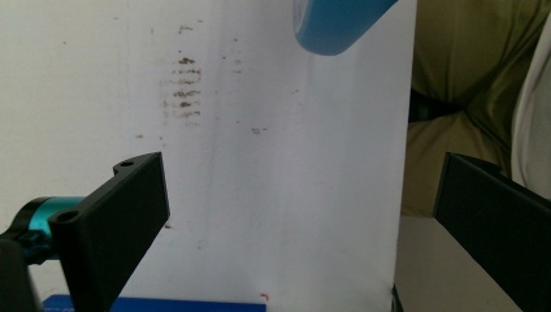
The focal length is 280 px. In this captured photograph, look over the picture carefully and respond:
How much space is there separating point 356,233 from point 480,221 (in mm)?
244

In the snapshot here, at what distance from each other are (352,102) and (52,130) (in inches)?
12.73

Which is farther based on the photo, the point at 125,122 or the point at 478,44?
the point at 478,44

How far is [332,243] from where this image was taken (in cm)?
31.3

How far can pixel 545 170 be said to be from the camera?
1.173 feet

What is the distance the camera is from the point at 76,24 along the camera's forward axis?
291 millimetres

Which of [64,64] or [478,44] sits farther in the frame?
[478,44]

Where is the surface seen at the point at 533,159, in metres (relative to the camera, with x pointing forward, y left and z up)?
(0.369, -0.339, -0.004)

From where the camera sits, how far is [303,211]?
31.0 centimetres

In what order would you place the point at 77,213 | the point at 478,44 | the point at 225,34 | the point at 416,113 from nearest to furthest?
the point at 77,213 → the point at 225,34 → the point at 478,44 → the point at 416,113

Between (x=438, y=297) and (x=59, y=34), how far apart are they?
116.0 cm

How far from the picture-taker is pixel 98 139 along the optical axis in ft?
0.991

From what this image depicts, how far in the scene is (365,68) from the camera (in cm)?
29.5

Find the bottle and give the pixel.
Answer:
[338, 22]

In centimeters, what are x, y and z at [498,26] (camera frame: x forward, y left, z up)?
(40.2, -32.0, 18.6)

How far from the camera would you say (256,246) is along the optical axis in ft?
1.029

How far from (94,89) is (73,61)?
35mm

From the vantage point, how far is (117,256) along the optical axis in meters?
0.070
